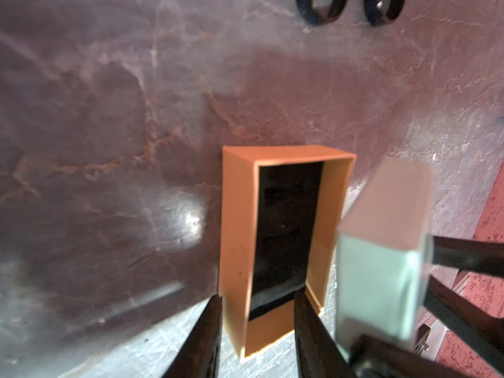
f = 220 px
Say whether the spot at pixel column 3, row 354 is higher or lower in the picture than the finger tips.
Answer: lower
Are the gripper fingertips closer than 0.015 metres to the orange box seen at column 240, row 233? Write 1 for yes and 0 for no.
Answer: 0
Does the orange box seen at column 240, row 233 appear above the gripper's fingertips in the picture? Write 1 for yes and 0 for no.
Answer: 1
